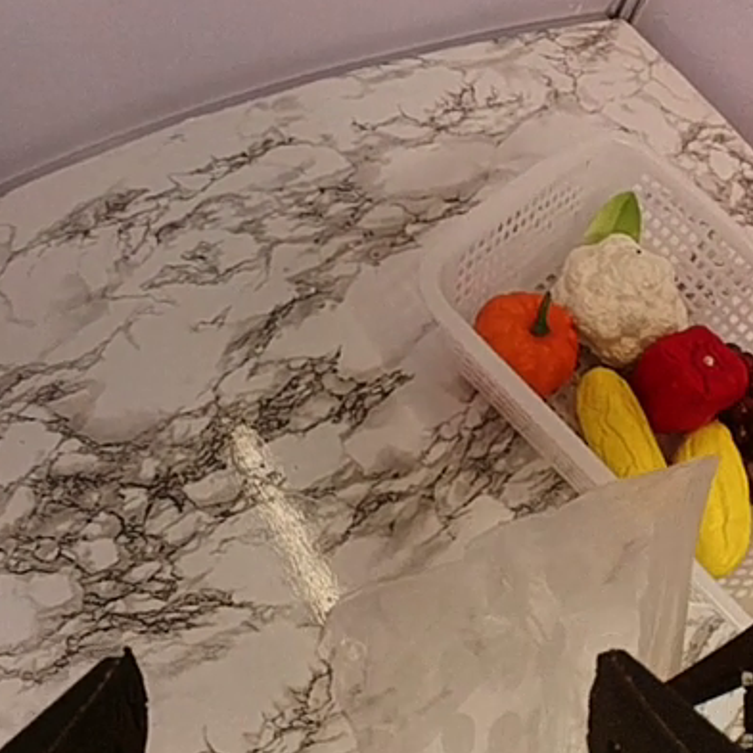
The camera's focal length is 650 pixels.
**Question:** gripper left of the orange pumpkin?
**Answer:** yes

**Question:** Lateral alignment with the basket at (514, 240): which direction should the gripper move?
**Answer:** right

